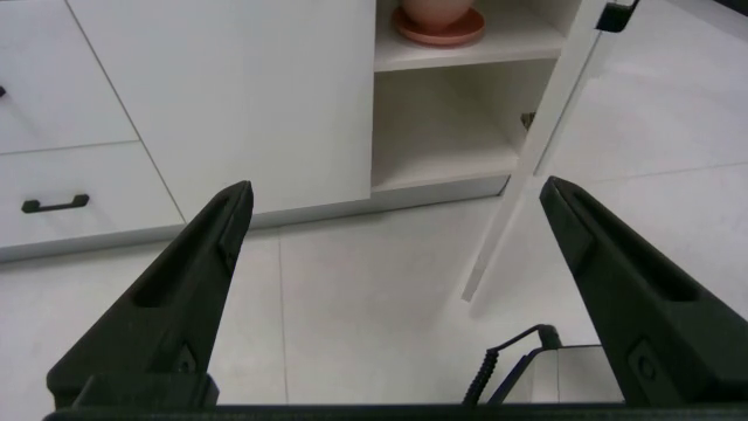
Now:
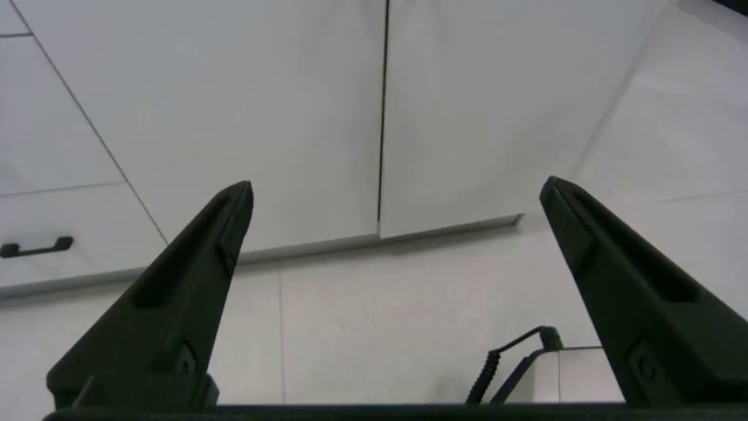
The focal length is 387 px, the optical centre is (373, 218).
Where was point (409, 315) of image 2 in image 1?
[400, 274]
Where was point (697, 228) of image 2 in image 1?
[672, 199]
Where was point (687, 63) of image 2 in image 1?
[670, 50]
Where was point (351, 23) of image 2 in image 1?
out of view
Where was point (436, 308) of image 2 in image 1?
[426, 268]
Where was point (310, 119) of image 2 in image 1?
[307, 83]
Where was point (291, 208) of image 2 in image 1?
[290, 171]
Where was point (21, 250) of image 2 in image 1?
[41, 206]
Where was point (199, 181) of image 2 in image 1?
[206, 142]
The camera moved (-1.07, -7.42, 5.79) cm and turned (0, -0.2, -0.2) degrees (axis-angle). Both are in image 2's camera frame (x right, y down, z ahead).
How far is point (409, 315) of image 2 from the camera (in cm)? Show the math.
Match in image 1: (400, 274)
Lens distortion: small
Corrected for the turn = (400, 274) rotated by (0, 0.2, 0.2) degrees = (401, 274)
Parallax in y = 274 - 315 = -41 px
Pixels from centre = 274 - 218 = 56 px
Depth = (focal length * move down - pixels from centre * move ahead) / parallax = (387 * (-7.42) - 56 * 5.79) / (-41) = (-2871.54 - 324.24) / (-41) = -3195.78 / (-41) = 77.9 cm
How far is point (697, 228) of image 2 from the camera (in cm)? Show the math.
Match in image 1: (672, 199)
Lens distortion: small
Corrected for the turn = (672, 199) rotated by (0, 0.2, 0.2) degrees = (674, 200)
Parallax in y = 200 - 228 = -28 px
Pixels from centre = 200 - 218 = -18 px
Depth = (focal length * move down - pixels from centre * move ahead) / parallax = (387 * (-7.42) - (-18) * 5.79) / (-28) = (-2871.54 - (-104.22)) / (-28) = -2767.32 / (-28) = 98.8 cm
